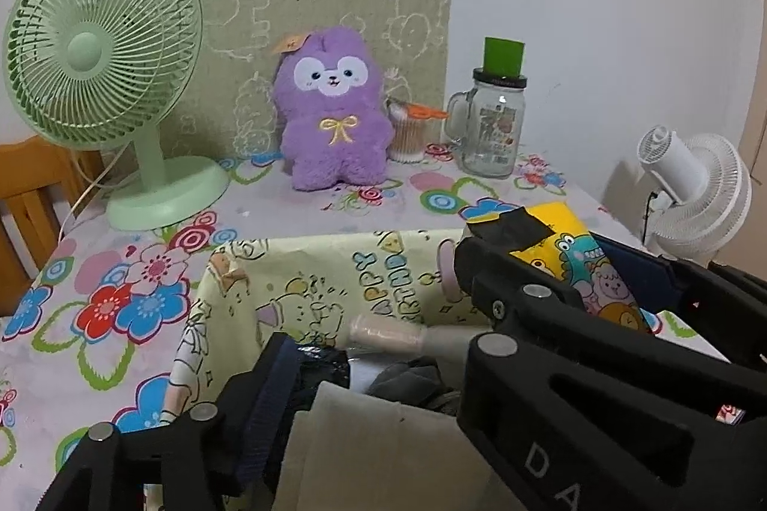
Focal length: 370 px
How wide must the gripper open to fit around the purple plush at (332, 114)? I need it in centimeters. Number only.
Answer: 13.3
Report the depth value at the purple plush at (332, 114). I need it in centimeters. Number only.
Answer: 40.2
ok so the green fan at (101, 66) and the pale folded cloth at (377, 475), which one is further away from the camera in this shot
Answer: green fan
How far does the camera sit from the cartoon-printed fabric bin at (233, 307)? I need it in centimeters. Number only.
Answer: 17.0
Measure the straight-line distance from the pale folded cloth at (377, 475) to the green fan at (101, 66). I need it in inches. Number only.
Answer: 13.7
